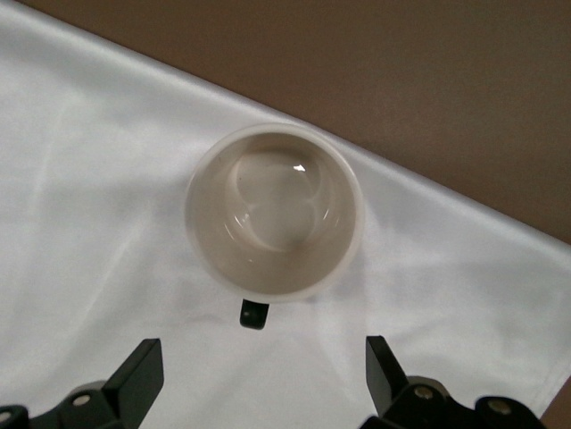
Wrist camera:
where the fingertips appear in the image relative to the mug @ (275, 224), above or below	below
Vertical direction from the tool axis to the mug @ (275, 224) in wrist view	up
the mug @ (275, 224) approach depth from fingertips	10 cm
